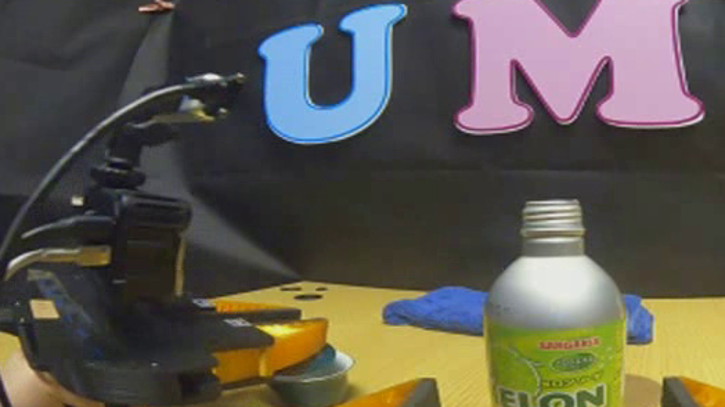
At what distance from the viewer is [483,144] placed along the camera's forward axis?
0.68 m

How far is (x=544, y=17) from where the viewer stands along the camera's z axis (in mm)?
598

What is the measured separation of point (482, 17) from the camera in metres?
0.65

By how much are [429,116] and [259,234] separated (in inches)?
16.47

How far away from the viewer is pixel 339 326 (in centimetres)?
61.9

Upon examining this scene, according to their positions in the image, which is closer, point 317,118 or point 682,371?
point 682,371

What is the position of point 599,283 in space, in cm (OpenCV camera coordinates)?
(10.4, 4.1, 17.3)

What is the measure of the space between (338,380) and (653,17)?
0.68 meters

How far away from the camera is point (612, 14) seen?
0.54m

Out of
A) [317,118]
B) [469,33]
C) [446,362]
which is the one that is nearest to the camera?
[446,362]

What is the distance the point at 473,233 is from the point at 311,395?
47.5 cm

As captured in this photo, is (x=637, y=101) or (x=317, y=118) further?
(x=317, y=118)

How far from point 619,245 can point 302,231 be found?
23.31 inches

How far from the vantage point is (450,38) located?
0.69 m

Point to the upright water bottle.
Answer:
(556, 366)

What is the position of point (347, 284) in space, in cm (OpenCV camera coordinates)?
(-3.4, 17.8, 87.1)

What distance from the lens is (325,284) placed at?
2.944ft

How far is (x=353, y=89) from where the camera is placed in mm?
776
